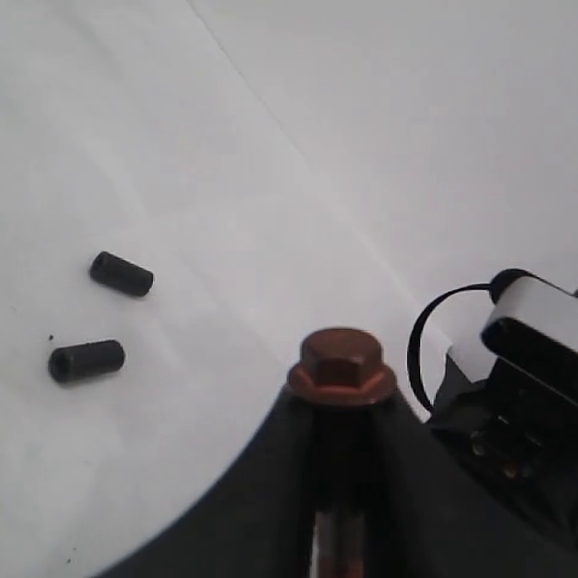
(1) Compute the depth of the copper-coloured hex-head bolt @ (341, 370) in camera coordinates.
Solution: ~10 cm
